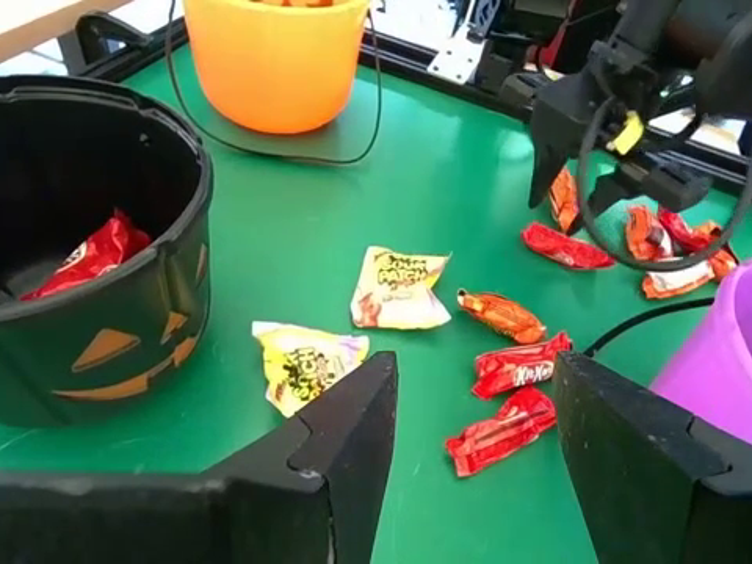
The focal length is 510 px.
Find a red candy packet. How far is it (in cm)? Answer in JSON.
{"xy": [116, 242], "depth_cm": 31.9}
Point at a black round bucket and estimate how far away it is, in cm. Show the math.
Pixel: (39, 151)
Edge pixels: (58, 79), (58, 423)
Span in the image = 423 − 79 = 344 px
Real span ≈ 19.4 cm
Distance = focal length × real span ÷ span in the image = 510 × 19.4 ÷ 344 = 28.8 cm
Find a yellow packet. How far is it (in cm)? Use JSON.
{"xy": [395, 303], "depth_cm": 37.9}
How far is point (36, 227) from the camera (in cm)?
32.9
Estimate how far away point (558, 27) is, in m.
0.560
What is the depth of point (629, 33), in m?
0.349
